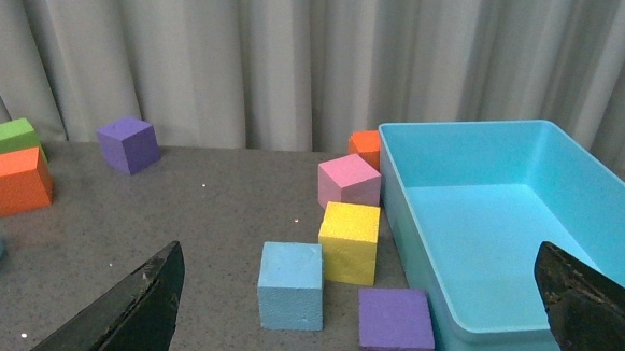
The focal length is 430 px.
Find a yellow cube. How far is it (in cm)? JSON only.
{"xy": [350, 229], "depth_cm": 44.6}
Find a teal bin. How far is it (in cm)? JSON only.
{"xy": [477, 194], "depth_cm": 60.4}
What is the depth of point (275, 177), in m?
0.644
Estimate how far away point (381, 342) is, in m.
0.333
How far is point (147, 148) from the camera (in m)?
0.665
